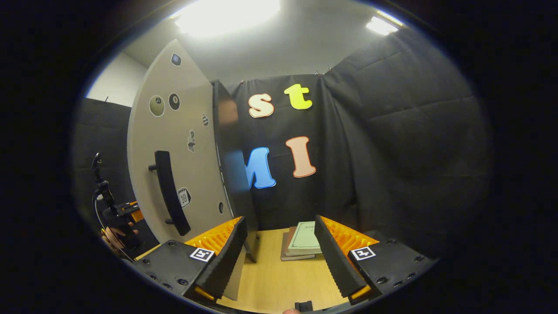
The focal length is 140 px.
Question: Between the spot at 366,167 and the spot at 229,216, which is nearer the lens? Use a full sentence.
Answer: Of the two, the spot at 229,216 and the spot at 366,167, the one nearest the camera is the spot at 229,216.

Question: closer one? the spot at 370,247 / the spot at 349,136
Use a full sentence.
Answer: From the camera's viewpoint, the closer of the spot at 370,247 and the spot at 349,136 is the spot at 370,247.

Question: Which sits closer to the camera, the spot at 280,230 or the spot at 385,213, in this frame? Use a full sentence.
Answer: Out of the spot at 280,230 and the spot at 385,213, closest to the camera is the spot at 385,213.

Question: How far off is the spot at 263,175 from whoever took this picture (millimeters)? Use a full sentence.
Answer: In this image, the depth of the spot at 263,175 is roughly 905 millimetres.

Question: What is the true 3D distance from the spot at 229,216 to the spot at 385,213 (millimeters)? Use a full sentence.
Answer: The Euclidean distance from the spot at 229,216 to the spot at 385,213 measures 843 millimetres.

